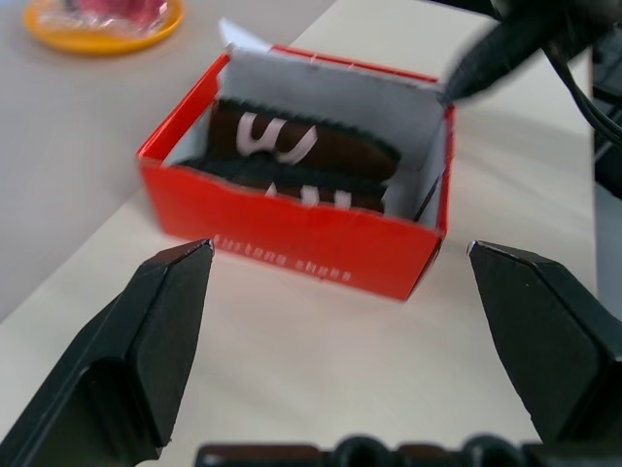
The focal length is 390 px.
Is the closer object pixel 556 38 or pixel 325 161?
pixel 556 38

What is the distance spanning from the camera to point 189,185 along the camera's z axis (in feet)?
0.784

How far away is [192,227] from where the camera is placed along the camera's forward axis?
0.892 ft

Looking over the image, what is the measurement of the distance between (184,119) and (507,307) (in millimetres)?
258

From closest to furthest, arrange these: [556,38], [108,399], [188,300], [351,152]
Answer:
1. [108,399]
2. [188,300]
3. [556,38]
4. [351,152]

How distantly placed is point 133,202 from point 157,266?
26.0cm

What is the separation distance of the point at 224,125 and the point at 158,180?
8.1 cm

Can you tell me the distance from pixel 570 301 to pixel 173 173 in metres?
0.219

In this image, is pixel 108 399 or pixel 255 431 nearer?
pixel 108 399

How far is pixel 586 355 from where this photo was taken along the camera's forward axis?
6.2 centimetres

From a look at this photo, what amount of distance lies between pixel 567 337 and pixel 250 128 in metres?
0.265

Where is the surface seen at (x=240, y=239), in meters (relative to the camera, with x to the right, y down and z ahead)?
(-0.050, 0.004, 0.268)

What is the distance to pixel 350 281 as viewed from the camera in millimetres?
268

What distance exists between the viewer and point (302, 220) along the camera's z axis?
23.7 cm

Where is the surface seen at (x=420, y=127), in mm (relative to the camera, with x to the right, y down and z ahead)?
(90, -88, 319)

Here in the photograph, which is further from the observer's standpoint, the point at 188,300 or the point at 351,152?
the point at 351,152

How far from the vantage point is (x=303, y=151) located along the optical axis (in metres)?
0.295

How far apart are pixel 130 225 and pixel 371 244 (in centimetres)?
18.8

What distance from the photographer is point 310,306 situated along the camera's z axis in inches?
10.29

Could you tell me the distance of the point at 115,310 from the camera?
0.066 metres

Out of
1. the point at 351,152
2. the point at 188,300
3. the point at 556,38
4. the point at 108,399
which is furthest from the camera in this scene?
the point at 351,152

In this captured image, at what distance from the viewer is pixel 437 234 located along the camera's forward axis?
0.713 ft

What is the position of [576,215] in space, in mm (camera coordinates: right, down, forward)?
(232, -16, 332)
